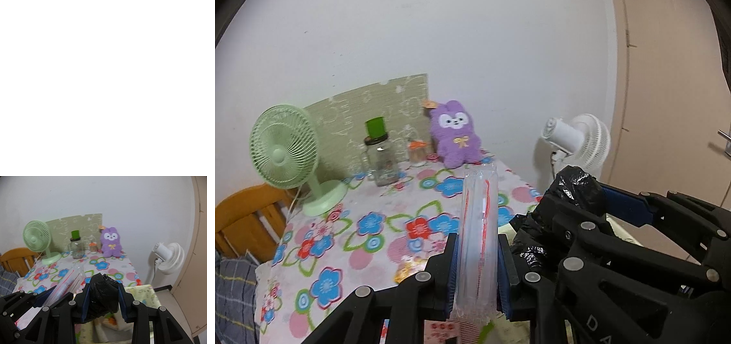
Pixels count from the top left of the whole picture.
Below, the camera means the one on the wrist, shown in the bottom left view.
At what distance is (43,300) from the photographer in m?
0.104

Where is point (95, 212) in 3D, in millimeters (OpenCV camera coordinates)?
(-59, -343, 581)

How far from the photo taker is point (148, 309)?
69mm

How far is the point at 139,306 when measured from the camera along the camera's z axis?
6.9 centimetres

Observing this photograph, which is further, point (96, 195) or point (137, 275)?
point (96, 195)

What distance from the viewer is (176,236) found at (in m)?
0.684

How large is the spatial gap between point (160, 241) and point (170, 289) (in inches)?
35.08

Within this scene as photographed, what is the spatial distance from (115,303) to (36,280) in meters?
0.502

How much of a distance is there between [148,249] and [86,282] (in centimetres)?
63.9

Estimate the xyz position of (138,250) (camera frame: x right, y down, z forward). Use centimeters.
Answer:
(31.1, -8.9, 75.0)

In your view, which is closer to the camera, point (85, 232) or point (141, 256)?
point (85, 232)

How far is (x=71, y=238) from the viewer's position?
0.547 meters

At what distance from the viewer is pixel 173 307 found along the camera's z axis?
836mm

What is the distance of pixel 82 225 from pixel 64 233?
0.522 feet

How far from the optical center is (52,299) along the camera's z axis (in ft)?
0.378

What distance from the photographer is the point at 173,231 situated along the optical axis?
2.163 feet

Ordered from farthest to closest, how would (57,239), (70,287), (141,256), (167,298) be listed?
(167,298), (141,256), (57,239), (70,287)
